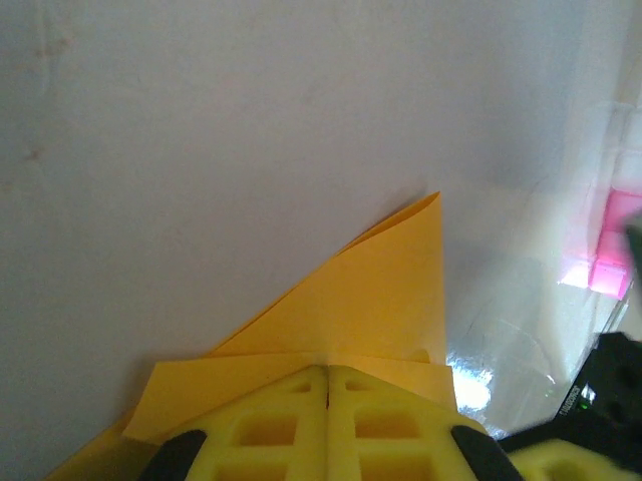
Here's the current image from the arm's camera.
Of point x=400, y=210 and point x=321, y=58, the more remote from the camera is point x=400, y=210.
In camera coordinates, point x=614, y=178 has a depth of 11 in.
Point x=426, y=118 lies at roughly 4 in from the camera.
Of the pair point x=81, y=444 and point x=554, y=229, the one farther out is point x=554, y=229.
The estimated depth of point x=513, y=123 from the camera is 5 in.
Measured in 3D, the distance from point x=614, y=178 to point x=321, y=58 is 12 in.
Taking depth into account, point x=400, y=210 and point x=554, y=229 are 6 in apart.
